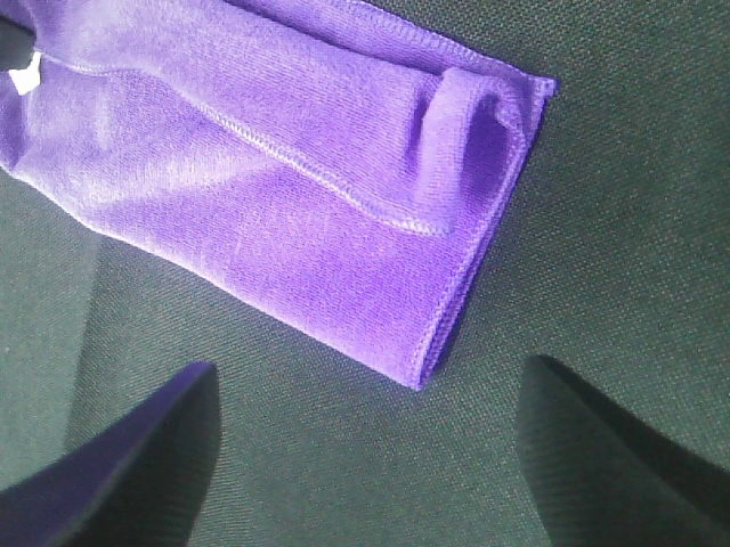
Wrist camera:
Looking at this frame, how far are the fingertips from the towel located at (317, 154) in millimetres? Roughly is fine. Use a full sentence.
The distance separating the towel located at (317, 154) from the fingertips is 123mm.
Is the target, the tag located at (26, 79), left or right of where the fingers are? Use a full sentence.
To grasp the tag located at (26, 79), the jaws have to slide left.
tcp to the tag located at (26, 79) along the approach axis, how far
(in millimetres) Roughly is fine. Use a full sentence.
The tag located at (26, 79) lies ahead of the gripper tips, along the gripper axis, by 188mm.
